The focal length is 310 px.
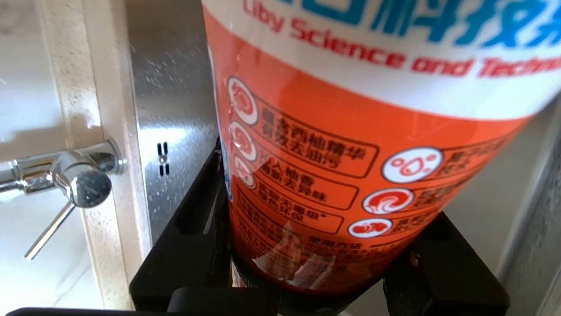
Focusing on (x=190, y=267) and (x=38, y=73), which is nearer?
(x=190, y=267)

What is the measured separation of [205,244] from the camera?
0.229ft

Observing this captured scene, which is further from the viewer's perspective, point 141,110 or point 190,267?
point 141,110

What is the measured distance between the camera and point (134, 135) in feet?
1.278

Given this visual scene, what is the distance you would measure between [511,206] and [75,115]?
0.533 metres

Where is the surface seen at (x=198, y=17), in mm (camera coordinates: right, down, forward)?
(-106, -181, 396)

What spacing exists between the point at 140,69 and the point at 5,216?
25.7cm

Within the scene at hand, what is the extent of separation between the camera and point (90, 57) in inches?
15.99

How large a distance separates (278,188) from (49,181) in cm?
40.6

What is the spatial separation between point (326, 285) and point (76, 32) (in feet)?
1.502

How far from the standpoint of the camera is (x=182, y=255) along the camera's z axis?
67mm

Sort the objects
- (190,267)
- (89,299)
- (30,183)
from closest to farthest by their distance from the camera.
(190,267)
(30,183)
(89,299)

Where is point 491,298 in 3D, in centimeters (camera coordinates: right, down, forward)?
(4.1, 2.7, 6.1)

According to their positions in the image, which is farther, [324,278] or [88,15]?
[88,15]

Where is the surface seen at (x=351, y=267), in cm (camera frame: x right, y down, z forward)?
(1.5, 2.4, 6.8)

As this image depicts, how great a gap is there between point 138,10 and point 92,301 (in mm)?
458

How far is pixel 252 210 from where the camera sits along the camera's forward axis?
0.208ft

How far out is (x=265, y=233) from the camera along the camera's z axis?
2.58 inches

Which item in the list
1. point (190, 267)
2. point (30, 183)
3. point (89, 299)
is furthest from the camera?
point (89, 299)

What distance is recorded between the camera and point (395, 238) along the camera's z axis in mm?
62

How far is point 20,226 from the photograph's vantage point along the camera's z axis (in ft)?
1.306

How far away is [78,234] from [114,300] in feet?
0.495

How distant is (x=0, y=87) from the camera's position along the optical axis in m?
0.351
